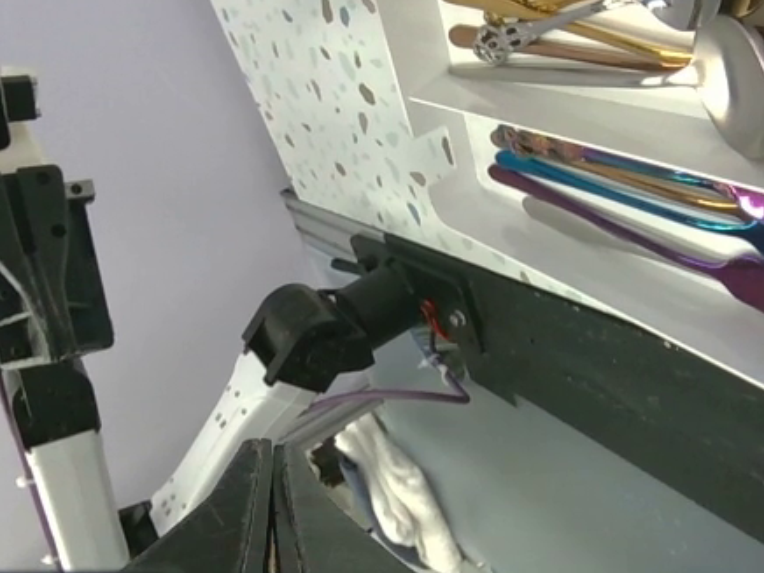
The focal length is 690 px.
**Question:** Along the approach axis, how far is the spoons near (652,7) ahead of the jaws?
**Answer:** 15.4 cm

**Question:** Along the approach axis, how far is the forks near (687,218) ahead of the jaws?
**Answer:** 13.8 cm

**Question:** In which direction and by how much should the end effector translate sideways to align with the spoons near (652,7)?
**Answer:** right: 12.7 cm

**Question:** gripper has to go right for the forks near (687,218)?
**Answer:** yes

